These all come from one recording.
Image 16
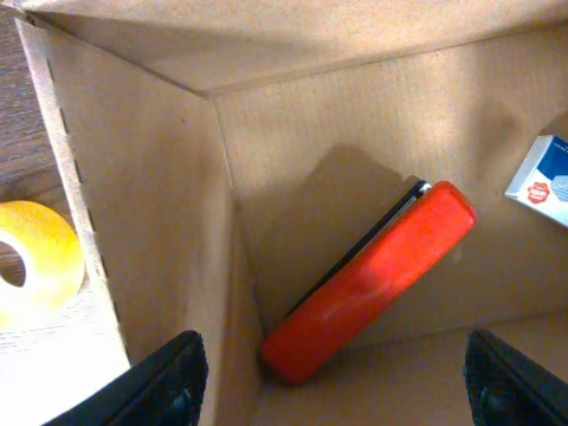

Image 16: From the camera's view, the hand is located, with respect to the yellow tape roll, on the right.
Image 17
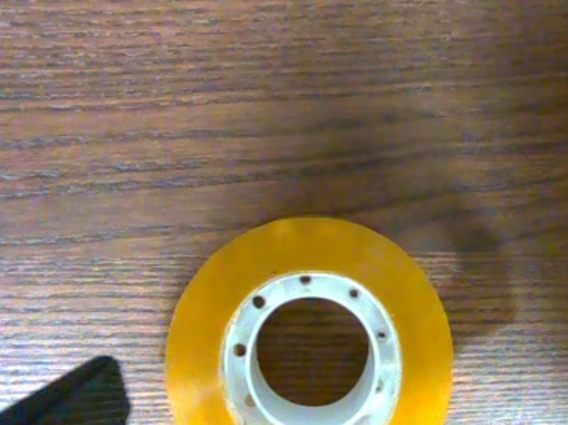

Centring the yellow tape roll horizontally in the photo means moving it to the left.
